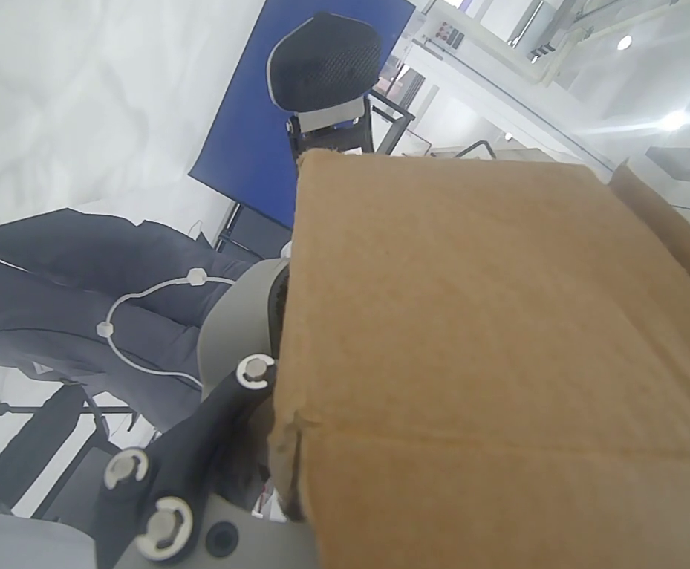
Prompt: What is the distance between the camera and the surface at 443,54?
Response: I'd estimate 513.7 cm.

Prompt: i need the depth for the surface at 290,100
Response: The camera is 18.4 cm from the surface at 290,100.

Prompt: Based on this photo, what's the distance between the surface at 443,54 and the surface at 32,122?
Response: Just about 604.6 cm.

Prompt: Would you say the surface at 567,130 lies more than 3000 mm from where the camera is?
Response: yes

